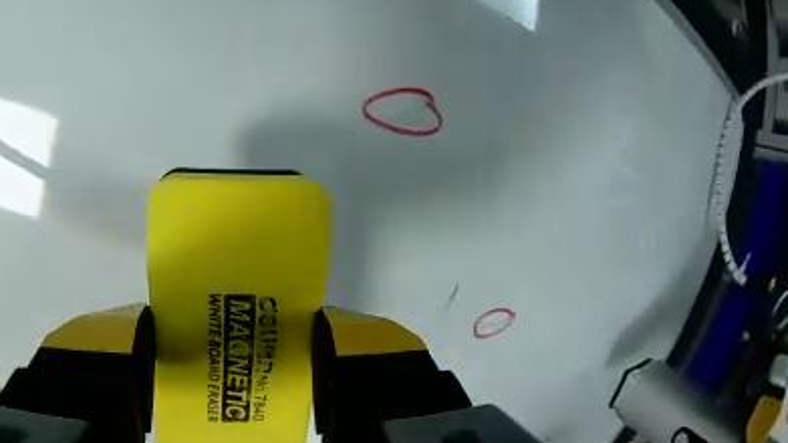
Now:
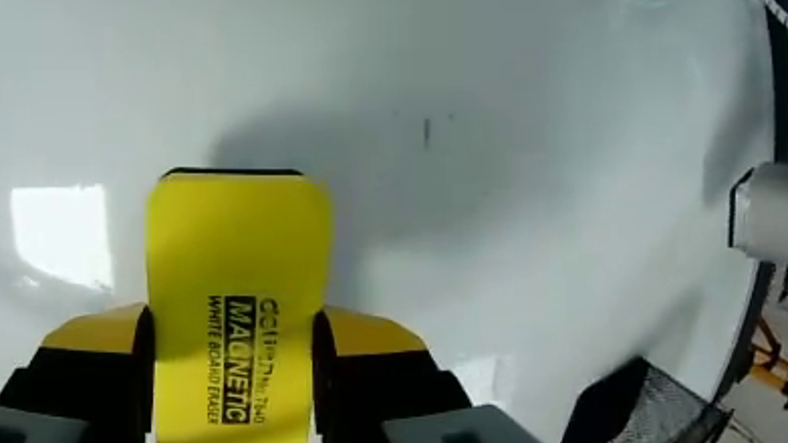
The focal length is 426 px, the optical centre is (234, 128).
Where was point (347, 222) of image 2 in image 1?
hidden
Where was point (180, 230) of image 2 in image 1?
moved
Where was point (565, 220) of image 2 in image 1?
[511, 358]
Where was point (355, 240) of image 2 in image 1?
hidden
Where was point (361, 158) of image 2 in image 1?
[412, 298]
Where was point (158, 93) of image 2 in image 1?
hidden
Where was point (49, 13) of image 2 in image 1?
[222, 113]
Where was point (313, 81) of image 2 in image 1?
[407, 241]
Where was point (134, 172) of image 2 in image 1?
hidden
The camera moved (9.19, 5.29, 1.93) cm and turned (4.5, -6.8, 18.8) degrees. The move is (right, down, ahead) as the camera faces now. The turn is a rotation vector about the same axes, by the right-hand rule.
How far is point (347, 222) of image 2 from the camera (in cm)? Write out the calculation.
Same point in image 1: hidden, so can't triangulate
Depth ≈ 15.5 cm
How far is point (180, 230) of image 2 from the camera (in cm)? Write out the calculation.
Same point in image 1: it moved, so can't triangulate
Depth ≈ 9.8 cm
